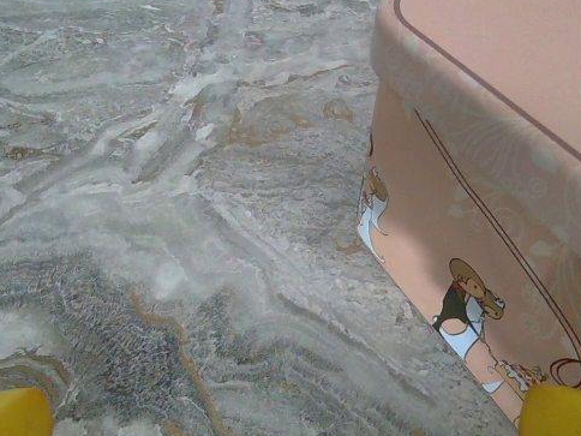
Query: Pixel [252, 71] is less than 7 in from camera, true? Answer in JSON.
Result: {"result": false}
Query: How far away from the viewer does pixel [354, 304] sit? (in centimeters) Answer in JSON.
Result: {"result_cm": 15.8}
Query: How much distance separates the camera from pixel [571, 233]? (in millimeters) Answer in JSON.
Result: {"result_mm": 87}
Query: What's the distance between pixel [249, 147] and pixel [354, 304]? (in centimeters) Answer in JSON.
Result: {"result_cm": 8.3}
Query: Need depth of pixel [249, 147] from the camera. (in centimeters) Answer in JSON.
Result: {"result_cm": 20.1}
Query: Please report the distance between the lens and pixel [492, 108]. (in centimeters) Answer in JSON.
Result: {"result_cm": 9.2}
